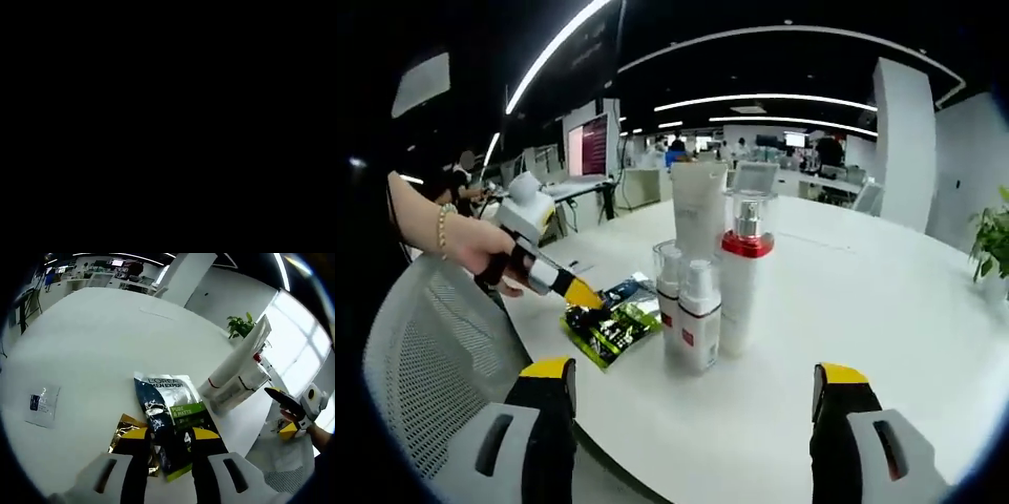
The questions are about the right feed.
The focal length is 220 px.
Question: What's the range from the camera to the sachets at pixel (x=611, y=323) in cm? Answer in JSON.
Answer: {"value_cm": 27.1}

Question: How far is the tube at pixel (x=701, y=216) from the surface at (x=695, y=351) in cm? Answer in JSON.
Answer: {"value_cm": 11.8}

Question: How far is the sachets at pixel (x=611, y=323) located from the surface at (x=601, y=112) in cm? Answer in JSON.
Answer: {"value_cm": 84.3}

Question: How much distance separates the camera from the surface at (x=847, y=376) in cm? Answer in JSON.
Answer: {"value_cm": 7.4}

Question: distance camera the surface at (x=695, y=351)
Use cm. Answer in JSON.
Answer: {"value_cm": 18.4}

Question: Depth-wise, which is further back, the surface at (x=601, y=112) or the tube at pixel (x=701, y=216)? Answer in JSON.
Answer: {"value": "surface at (x=601, y=112)"}

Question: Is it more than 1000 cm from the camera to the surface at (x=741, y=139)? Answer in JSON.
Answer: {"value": false}

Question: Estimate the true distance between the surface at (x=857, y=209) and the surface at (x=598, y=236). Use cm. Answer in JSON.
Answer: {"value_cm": 189.1}

